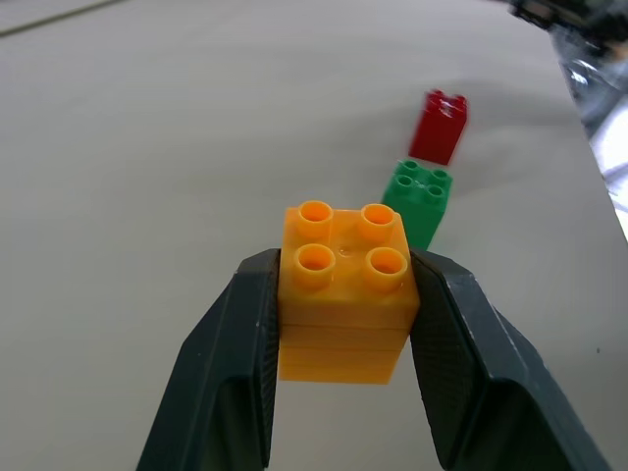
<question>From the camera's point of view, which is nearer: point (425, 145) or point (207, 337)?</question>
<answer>point (207, 337)</answer>
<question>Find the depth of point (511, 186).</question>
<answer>25.9 cm</answer>
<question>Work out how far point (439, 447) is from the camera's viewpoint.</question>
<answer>7.2 cm</answer>
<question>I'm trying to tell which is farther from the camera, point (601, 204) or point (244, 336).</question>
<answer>point (601, 204)</answer>
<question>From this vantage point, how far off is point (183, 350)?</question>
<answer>6.5 cm</answer>
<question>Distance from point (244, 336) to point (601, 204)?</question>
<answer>28.2 cm</answer>
